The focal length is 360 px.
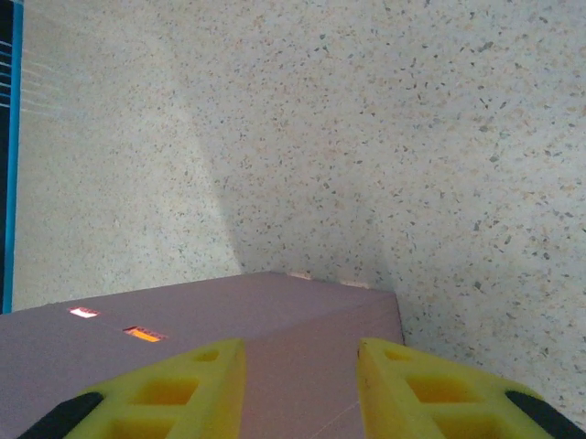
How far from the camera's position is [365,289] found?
0.221 meters

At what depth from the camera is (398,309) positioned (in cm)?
21.7

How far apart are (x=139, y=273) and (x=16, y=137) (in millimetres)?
476

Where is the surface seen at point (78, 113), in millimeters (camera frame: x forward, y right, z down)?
(473, -288, -146)

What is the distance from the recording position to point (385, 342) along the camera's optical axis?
8.6 centimetres

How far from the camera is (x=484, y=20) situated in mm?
192

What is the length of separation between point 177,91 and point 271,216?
17.2cm

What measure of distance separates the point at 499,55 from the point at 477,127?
0.038 meters

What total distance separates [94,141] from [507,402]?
1.635ft

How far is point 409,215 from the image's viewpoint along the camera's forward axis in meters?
0.214

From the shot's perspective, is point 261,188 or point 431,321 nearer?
point 431,321

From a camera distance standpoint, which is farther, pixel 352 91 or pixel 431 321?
pixel 352 91

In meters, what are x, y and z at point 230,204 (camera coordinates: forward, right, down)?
(0.303, -0.054, -0.016)

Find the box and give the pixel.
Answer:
[275, 311]

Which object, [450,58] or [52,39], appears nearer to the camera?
[450,58]

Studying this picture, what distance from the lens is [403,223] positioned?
0.711ft

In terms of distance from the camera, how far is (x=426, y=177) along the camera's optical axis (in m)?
0.209

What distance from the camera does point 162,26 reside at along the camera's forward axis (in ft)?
1.197
